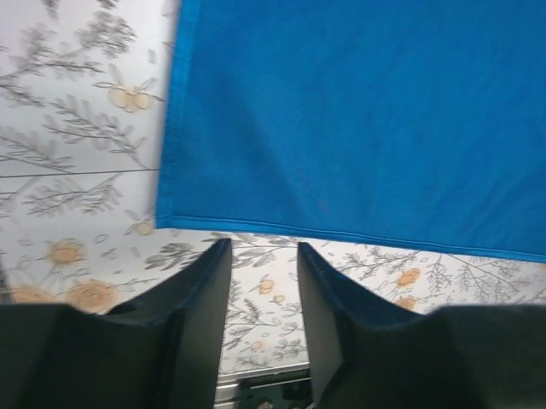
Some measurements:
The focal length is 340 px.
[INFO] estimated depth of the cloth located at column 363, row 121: 0.20 m
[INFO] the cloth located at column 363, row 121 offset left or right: right 0.06 m
